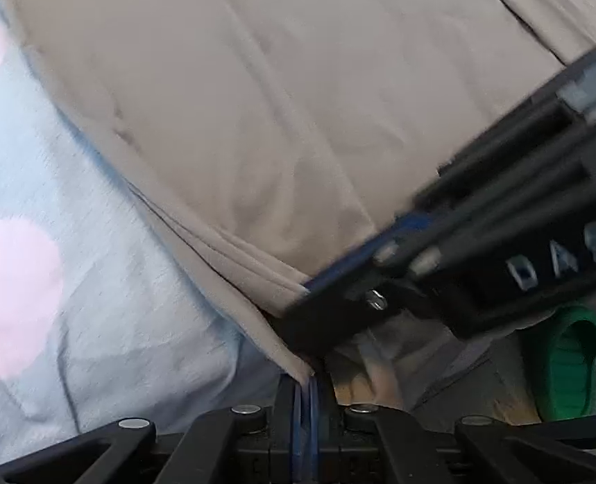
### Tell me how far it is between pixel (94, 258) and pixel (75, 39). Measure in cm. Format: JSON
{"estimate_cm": 12.3}

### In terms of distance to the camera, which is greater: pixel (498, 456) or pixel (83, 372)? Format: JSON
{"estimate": "pixel (83, 372)"}

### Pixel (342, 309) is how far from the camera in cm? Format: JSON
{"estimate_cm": 14.1}

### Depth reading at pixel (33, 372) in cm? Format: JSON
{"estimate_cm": 16.7}

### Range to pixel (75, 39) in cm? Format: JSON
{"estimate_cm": 23.2}

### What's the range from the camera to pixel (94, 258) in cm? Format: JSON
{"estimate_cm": 18.7}

